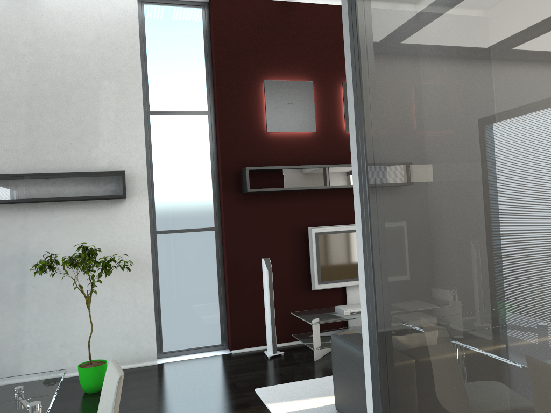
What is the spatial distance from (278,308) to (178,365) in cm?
141

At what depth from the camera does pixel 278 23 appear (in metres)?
6.27

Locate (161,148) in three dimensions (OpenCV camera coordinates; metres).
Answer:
(-1.43, -0.73, 5.99)

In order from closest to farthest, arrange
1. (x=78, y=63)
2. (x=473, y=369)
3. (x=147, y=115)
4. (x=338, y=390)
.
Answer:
(x=473, y=369), (x=338, y=390), (x=78, y=63), (x=147, y=115)

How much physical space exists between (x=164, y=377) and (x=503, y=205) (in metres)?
4.77

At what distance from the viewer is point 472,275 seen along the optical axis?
121 centimetres

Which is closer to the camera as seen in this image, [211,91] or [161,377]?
[161,377]

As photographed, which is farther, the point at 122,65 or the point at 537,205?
the point at 122,65

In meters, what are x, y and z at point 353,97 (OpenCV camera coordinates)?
(0.29, -0.41, 1.78)

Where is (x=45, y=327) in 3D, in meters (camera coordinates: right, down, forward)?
(-2.57, 1.36, 5.34)

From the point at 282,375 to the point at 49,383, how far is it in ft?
8.63

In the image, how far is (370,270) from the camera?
5.63 feet

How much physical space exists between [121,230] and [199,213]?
986 millimetres

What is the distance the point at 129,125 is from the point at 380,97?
4620 millimetres

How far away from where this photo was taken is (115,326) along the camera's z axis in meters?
5.55

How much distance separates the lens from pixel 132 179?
566cm

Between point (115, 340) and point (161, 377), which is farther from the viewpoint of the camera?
point (115, 340)

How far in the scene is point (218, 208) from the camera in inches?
242

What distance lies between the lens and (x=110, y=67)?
18.5 feet

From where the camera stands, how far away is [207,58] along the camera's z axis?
6191 millimetres

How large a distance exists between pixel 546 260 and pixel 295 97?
5482 mm

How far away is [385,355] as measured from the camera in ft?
5.44

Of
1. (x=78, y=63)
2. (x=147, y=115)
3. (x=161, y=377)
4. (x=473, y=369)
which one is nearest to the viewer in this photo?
(x=473, y=369)
